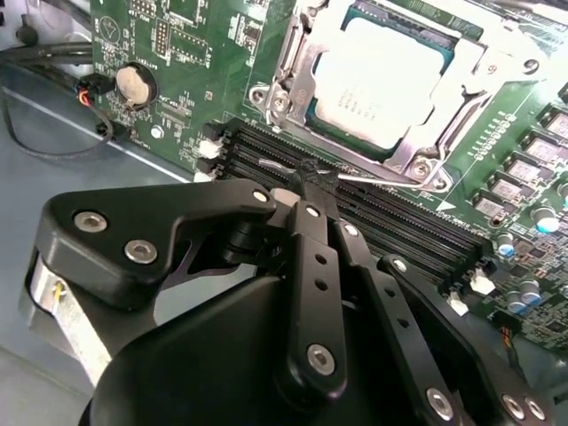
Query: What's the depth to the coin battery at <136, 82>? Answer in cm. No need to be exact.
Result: about 18 cm
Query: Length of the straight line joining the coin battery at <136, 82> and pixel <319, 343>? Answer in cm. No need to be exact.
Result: about 17 cm
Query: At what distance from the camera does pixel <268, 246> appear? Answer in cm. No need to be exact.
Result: about 11 cm
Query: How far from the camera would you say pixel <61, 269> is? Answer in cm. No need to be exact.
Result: about 7 cm
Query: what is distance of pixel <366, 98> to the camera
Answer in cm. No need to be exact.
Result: about 14 cm
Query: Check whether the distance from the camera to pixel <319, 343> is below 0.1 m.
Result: yes
